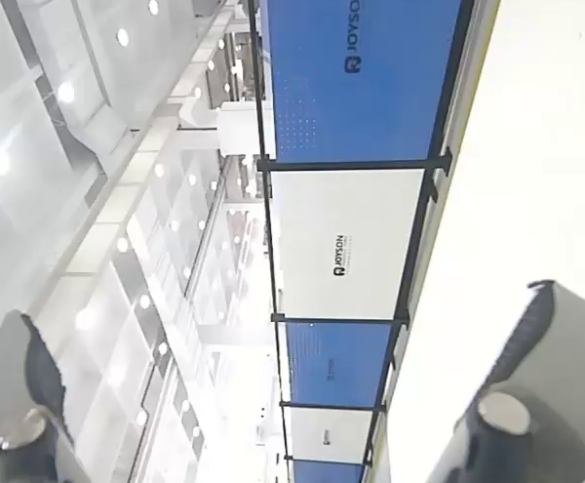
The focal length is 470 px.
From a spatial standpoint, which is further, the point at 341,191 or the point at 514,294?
the point at 341,191

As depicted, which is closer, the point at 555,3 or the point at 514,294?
the point at 555,3

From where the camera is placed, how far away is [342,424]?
177.26 inches

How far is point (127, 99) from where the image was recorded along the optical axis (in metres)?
6.254

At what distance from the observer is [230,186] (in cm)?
696.9

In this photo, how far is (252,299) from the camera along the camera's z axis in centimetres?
685.2

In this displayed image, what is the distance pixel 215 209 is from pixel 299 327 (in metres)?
3.752

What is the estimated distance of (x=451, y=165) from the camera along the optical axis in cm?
260.5

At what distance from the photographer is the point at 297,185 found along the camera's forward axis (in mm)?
2830

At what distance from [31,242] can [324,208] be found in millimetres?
3866

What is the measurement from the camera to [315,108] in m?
2.536

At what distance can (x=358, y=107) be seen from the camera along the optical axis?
99.39 inches

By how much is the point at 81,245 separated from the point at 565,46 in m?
5.574

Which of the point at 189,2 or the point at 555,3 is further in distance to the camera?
the point at 189,2

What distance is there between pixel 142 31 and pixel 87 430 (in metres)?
5.603

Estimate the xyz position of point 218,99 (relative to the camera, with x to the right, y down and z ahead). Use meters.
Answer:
(-1.111, -2.141, 7.018)

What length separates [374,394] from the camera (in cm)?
415.8

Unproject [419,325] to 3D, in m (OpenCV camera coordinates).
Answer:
(0.196, 0.131, 0.670)

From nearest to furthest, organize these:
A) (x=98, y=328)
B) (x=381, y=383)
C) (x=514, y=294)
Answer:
(x=514, y=294)
(x=381, y=383)
(x=98, y=328)

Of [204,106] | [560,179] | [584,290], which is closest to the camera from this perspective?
[584,290]

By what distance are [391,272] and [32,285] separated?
162.35 inches

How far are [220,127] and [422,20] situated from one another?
4.705 m

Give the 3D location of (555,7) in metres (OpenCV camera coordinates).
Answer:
(0.168, -0.146, 0.310)
